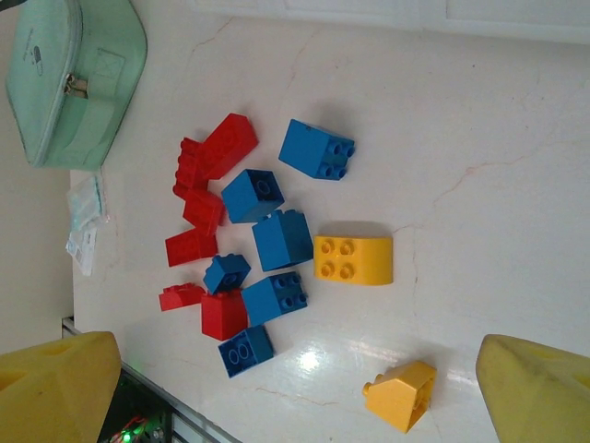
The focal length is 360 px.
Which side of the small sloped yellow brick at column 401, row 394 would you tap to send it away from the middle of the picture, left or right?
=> left
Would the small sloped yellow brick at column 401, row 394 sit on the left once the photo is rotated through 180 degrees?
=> yes
